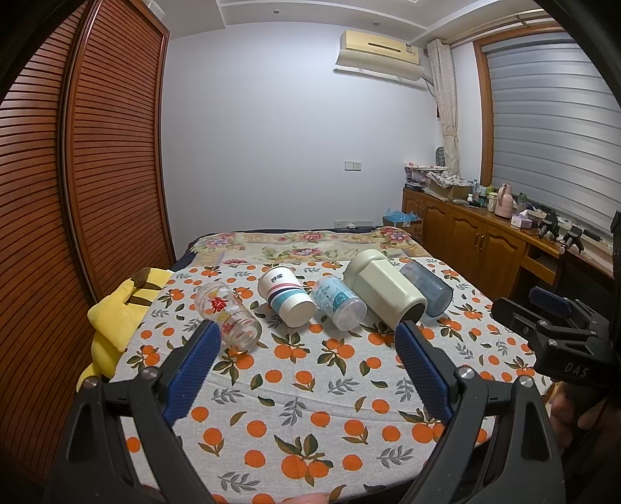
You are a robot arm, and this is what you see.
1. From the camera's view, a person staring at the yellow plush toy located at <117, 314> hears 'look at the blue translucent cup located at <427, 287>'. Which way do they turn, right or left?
right
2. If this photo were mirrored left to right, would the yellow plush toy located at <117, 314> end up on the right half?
yes
